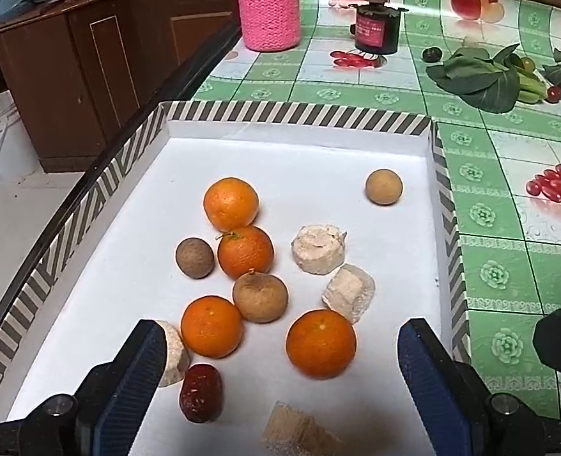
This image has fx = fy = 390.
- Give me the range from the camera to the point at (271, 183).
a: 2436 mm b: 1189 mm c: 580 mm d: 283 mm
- d
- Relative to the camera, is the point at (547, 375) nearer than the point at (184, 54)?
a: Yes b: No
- a
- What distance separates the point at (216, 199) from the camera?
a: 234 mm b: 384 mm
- a
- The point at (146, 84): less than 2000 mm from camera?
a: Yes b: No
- a
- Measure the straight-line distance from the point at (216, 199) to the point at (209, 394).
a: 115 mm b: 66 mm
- a
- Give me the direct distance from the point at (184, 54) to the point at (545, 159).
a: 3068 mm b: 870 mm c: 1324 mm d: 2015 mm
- c
